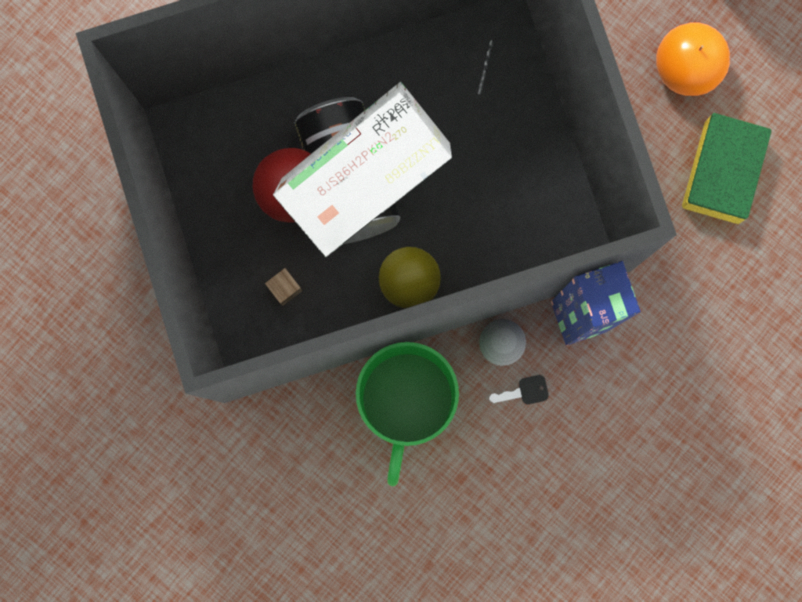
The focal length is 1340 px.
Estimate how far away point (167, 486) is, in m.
1.240
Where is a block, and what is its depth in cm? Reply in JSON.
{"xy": [283, 287], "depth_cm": 123.3}
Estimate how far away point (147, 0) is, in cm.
129.1
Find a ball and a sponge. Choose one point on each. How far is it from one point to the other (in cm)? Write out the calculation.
Ball: pixel (409, 277), depth ≈ 120.0 cm
Sponge: pixel (727, 168), depth ≈ 123.7 cm
Difference in the image plane ≈ 31.1 cm
Depth difference = 123.7 − 120.0 = 3.7 cm
Total distance = √(difference in the image plane² + depth difference²) = √(31.1² + 3.7²) = 31.3 cm
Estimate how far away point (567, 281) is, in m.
1.135
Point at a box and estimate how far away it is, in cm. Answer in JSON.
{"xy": [595, 302], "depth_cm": 106.4}
